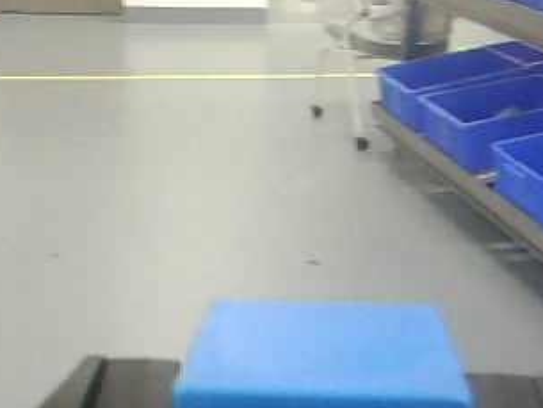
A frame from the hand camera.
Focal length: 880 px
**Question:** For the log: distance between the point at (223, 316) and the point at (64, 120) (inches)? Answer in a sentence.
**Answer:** Taking depth into account, the point at (223, 316) and the point at (64, 120) are 145.8 in apart.

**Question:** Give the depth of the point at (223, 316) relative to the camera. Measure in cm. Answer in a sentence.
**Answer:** Along the camera's viewing axis, the point at (223, 316) is 11.2 cm out.

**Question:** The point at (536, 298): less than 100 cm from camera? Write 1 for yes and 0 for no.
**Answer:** 0

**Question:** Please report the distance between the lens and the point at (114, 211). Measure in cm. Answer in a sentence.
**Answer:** The distance from the camera to the point at (114, 211) is 283.9 cm.

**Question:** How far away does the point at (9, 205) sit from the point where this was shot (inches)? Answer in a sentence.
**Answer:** Measured from the camera, the point at (9, 205) is 112.1 in away.

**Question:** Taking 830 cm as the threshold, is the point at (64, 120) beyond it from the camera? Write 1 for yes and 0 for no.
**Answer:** 0

